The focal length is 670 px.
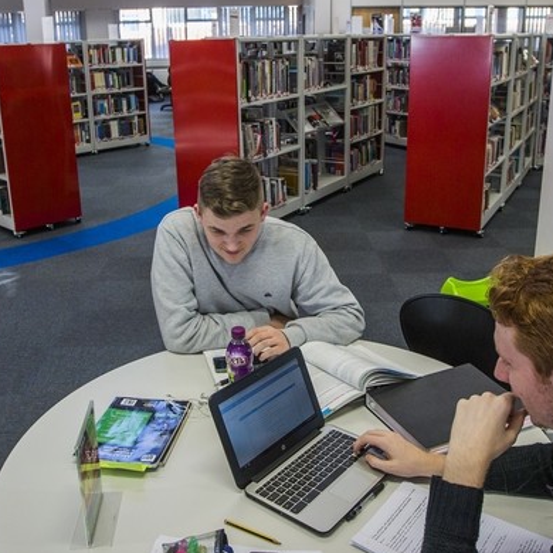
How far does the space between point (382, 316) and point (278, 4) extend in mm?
13506

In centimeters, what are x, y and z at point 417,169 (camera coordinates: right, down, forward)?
(132, -101, 624)

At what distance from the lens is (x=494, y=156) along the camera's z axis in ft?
21.8

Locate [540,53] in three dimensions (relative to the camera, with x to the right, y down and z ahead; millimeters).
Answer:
(3487, -2950, 8678)

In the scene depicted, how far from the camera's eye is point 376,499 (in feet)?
4.98

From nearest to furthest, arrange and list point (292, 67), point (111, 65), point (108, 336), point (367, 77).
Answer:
point (108, 336) < point (292, 67) < point (367, 77) < point (111, 65)

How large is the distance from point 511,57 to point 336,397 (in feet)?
19.7

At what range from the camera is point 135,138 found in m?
11.4

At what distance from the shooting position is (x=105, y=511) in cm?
149

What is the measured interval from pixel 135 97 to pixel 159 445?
414 inches

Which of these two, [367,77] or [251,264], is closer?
[251,264]

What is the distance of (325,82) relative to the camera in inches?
294

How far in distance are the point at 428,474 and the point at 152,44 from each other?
17176 mm

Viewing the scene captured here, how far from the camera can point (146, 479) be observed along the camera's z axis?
1.59 m

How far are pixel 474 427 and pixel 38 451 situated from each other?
1061 mm

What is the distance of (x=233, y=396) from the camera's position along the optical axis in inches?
58.0

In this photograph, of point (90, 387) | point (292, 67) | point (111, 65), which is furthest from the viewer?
point (111, 65)

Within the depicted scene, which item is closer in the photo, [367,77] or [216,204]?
[216,204]

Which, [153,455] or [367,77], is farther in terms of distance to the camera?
[367,77]

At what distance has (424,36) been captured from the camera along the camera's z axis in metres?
5.79

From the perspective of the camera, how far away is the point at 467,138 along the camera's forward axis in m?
5.94

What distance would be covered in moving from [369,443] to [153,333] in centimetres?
284

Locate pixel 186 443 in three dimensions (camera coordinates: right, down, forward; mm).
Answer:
(-227, 415, 1724)
